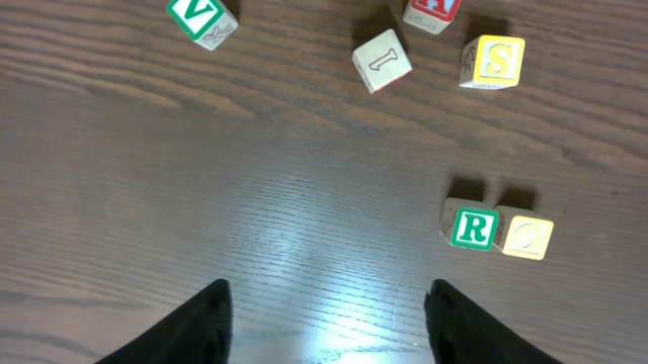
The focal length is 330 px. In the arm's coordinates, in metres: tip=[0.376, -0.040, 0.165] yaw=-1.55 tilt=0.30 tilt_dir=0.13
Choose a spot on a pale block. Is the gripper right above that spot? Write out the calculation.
Pale block: at (524, 229)
Where the gripper would land: (332, 190)
Error right in the picture ≈ 0.138 m
Error up in the picture ≈ -0.020 m
Picture right, in the arm's axes = (cos(yaw), sin(yaw)) = (cos(-1.55), sin(-1.55)) = (0.021, -1.000)
Picture up, in the arm's axes = (-sin(yaw), cos(yaw)) = (1.000, 0.021)
Move = error right × picture right + error up × picture up = 0.138 × (0.021, -1.000) + (-0.020) × (1.000, 0.021) = (-0.017, -0.138) m
Target = tip + move = (0.376, -0.040) + (-0.017, -0.138) = (0.359, -0.178) m
Length of the move = √((-0.017)² + (-0.138)²) = 0.139 m
Lined up (within 0.02 m)? 0.139 ≥ 0.02, so no
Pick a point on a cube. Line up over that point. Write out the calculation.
Cube: at (381, 60)
Where the gripper would land: (332, 190)
Error right in the picture ≈ 0.031 m
Error up in the picture ≈ 0.094 m
Picture right, in the arm's axes = (cos(yaw), sin(yaw)) = (cos(-1.55), sin(-1.55)) = (0.021, -1.000)
Picture up, in the arm's axes = (-sin(yaw), cos(yaw)) = (1.000, 0.021)
Move = error right × picture right + error up × picture up = 0.031 × (0.021, -1.000) + 0.094 × (1.000, 0.021) = (0.095, -0.029) m
Target = tip + move = (0.376, -0.040) + (0.095, -0.029) = (0.471, -0.069) m
Length of the move = √(0.095² + (-0.029)²) = 0.099 m
Lined up to begin with (within 0.02 m)? 0.099 ≥ 0.02, so no
